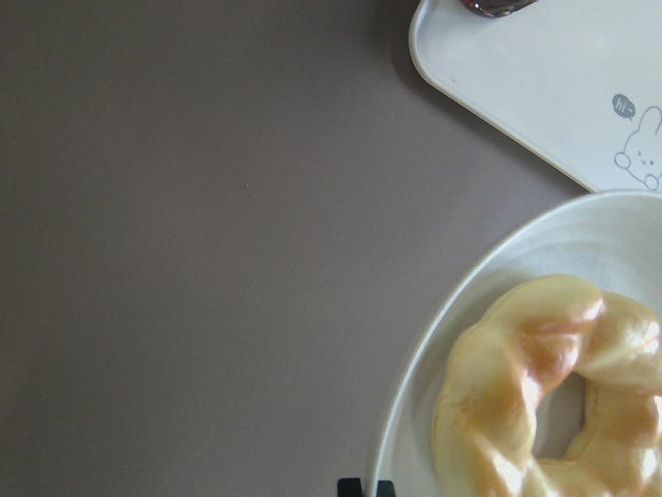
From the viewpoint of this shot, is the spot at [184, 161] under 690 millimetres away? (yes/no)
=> yes
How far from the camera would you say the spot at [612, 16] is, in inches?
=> 14.9 inches
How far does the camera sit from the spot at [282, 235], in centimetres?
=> 32.2 centimetres
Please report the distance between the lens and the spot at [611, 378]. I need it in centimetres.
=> 17.8 centimetres
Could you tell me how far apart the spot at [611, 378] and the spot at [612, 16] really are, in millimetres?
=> 331 millimetres
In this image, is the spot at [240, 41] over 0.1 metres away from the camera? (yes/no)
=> yes
